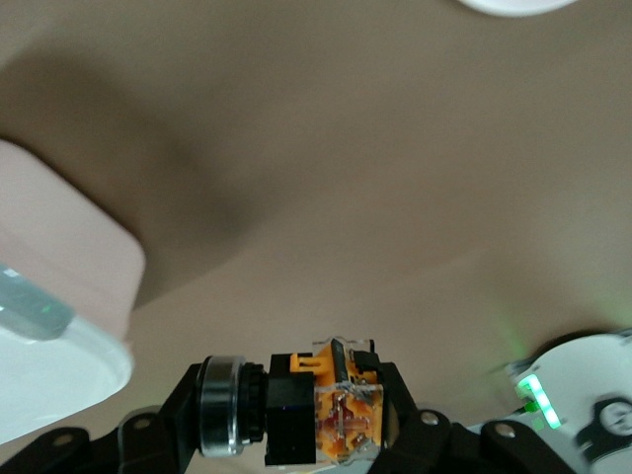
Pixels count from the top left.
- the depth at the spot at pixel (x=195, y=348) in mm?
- approximately 544 millimetres
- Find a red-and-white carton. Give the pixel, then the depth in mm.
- I can't spot any red-and-white carton.
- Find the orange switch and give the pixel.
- (x=321, y=409)
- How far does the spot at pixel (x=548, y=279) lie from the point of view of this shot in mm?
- approximately 474 millimetres
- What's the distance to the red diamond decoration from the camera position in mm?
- I can't spot any red diamond decoration.
